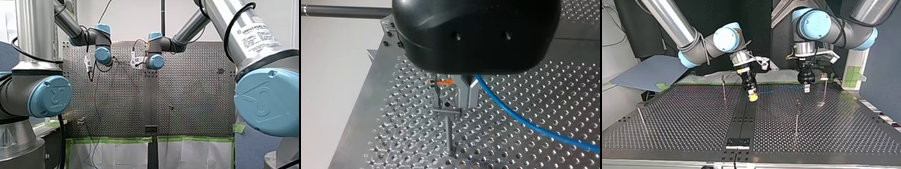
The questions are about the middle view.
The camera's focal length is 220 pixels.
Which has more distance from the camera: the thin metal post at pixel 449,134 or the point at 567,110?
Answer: The point at 567,110.
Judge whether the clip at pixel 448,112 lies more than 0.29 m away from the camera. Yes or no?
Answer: No
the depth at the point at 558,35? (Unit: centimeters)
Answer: The point at 558,35 sits about 47.6 cm away.
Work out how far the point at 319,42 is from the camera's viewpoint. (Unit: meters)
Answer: The point at 319,42 sits about 0.539 m away.
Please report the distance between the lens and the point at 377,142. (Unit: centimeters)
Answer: 34.4 cm or so.
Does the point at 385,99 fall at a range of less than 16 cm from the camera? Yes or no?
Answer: No
